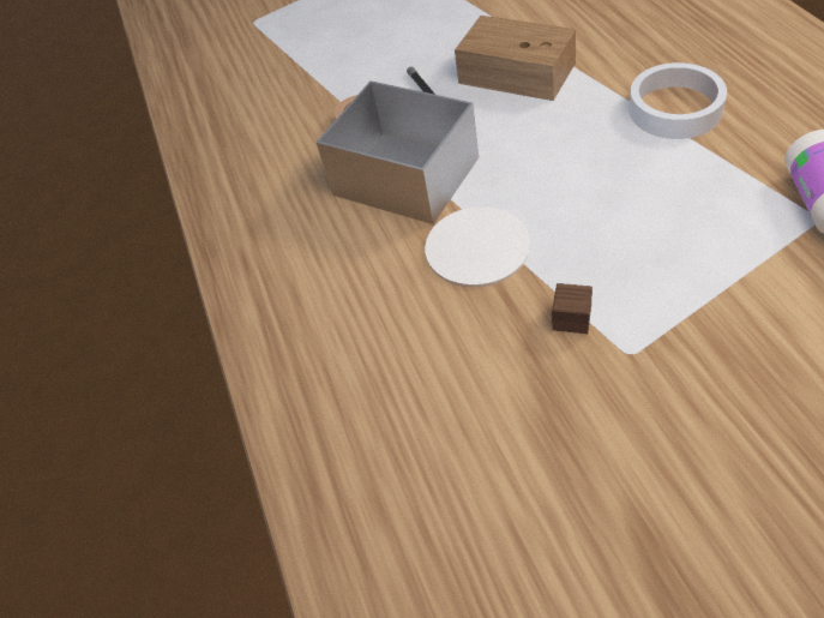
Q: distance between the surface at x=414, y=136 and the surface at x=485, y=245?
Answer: ~17.0 cm
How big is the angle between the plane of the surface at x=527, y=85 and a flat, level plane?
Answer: ~90 degrees
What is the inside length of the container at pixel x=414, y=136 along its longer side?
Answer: ~11.0 cm
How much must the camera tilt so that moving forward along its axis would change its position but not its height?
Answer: ~51 degrees
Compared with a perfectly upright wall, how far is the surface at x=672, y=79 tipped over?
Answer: ~0 degrees
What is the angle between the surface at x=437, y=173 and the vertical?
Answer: ~0 degrees
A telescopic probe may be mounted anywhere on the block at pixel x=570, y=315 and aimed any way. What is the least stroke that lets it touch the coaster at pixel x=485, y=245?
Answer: ~5.0 cm
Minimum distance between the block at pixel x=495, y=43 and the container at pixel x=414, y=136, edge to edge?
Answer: ~10.5 cm
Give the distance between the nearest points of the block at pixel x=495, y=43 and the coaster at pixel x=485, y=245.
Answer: ~17.2 cm
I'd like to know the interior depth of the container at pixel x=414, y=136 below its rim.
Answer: ~6.6 cm
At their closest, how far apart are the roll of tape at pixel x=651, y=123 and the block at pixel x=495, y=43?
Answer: ~7.7 cm
